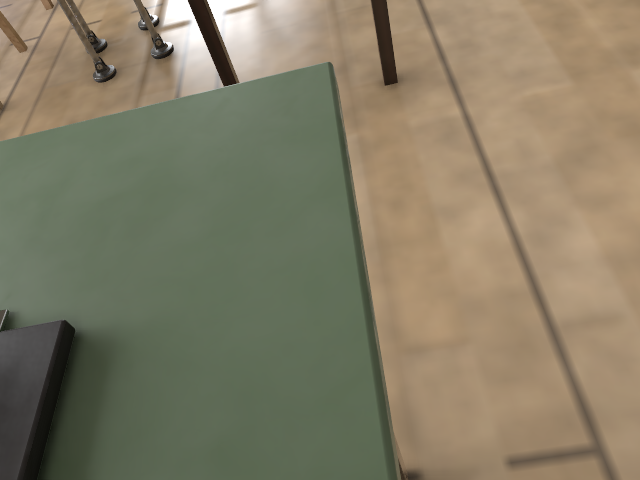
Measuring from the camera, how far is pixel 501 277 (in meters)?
1.237

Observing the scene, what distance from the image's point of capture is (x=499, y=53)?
1763 mm

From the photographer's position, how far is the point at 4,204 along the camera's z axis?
1.282 ft

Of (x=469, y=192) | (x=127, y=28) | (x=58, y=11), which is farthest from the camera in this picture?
(x=58, y=11)

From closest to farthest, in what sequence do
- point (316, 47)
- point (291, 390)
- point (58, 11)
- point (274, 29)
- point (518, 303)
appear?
point (291, 390)
point (518, 303)
point (316, 47)
point (274, 29)
point (58, 11)

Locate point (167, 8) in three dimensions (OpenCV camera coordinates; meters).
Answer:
(-0.704, -1.069, 2.542)

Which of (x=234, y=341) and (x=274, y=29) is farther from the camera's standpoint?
(x=274, y=29)

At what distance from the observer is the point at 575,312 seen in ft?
3.756

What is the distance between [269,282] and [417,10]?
6.537 ft

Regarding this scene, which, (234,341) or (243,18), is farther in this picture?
(243,18)

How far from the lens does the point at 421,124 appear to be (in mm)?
1629

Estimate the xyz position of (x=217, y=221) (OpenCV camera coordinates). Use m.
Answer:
(-0.062, -0.011, 0.330)

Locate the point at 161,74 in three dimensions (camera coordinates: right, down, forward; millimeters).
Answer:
(-623, -651, 2165)

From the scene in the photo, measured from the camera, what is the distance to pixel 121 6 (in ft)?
8.776

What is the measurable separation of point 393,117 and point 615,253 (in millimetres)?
750

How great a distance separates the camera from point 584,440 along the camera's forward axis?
0.986 m

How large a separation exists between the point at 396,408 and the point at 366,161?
74.0 cm

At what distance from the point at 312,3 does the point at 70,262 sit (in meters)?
2.162

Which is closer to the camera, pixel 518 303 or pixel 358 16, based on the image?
pixel 518 303

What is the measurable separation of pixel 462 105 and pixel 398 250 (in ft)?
1.859

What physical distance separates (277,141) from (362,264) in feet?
0.401

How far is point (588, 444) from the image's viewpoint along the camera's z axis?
3.216 ft

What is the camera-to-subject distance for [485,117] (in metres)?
1.586
